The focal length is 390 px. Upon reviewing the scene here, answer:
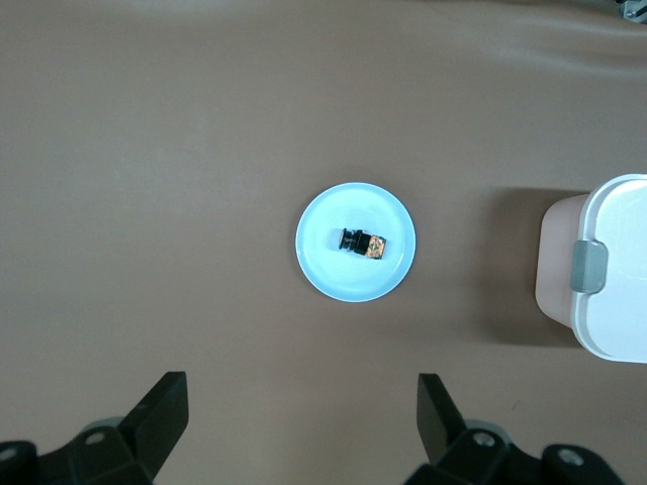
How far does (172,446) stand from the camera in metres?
0.135

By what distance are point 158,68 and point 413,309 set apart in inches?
21.70

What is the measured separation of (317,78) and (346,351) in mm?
435

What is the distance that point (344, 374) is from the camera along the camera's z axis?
0.638m

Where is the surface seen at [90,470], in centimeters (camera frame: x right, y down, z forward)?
(-5.5, 5.2, 9.0)

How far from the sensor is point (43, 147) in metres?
0.598

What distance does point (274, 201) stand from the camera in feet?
2.026

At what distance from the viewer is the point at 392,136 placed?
24.32 inches

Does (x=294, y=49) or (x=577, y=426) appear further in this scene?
(x=577, y=426)

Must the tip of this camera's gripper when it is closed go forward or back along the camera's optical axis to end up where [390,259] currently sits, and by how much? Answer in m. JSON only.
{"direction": "forward", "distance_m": 0.458}

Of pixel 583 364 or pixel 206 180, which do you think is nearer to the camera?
pixel 206 180

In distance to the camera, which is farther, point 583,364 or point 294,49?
point 583,364

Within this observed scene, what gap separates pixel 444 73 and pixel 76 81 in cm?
56.9

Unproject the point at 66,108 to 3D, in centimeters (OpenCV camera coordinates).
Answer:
(-40.0, -21.2, 59.6)

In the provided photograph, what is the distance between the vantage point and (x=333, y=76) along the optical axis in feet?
1.995

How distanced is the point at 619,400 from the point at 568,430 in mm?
100

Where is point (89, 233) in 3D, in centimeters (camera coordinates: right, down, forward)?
(-37.1, -2.0, 60.9)

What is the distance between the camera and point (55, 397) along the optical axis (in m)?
0.622

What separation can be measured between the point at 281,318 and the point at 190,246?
0.184 meters

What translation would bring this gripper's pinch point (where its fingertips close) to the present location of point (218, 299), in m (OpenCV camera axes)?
(-0.161, 0.022, 0.459)

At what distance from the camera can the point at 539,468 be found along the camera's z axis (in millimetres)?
99

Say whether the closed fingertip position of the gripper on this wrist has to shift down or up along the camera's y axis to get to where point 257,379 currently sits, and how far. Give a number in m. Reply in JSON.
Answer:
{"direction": "down", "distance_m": 0.152}

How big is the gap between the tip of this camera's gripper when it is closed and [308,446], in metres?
0.548

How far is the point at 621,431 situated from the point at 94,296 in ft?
2.953

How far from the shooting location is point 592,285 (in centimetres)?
47.8
